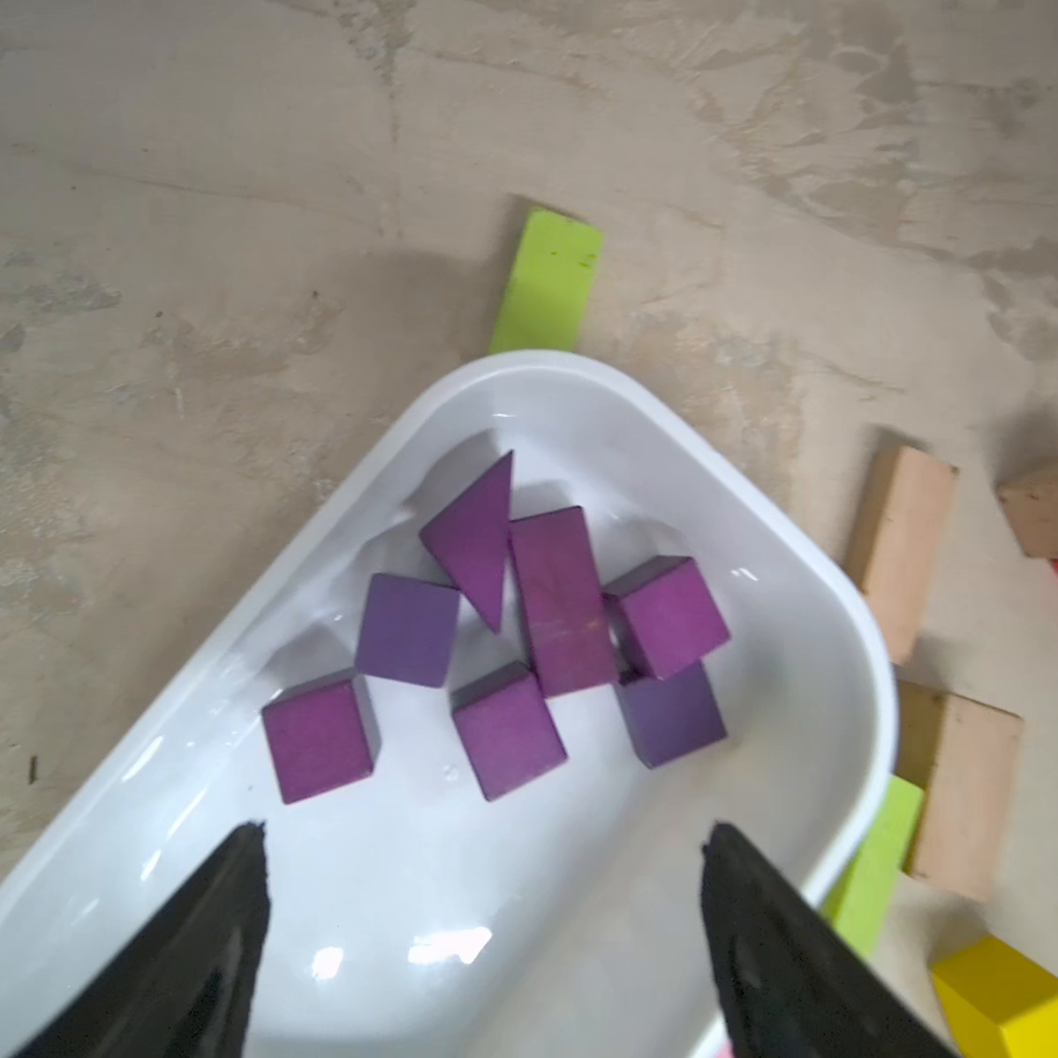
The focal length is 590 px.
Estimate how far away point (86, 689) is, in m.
0.21
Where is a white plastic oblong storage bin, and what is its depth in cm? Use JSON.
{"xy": [477, 929], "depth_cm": 21.3}
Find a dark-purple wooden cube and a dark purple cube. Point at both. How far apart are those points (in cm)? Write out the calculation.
Dark-purple wooden cube: at (666, 612), depth ≈ 19.8 cm
Dark purple cube: at (406, 634), depth ≈ 19.0 cm
Gap across the image ≈ 8.6 cm
Depth gap = 19.8 - 19.0 = 0.8 cm
Distance = √(gap across the image² + depth gap²) = √(8.6² + 0.8²) = 8.6 cm
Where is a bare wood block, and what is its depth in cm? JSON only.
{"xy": [913, 483], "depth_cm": 22.7}
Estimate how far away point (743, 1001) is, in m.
0.08
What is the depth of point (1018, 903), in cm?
23.2
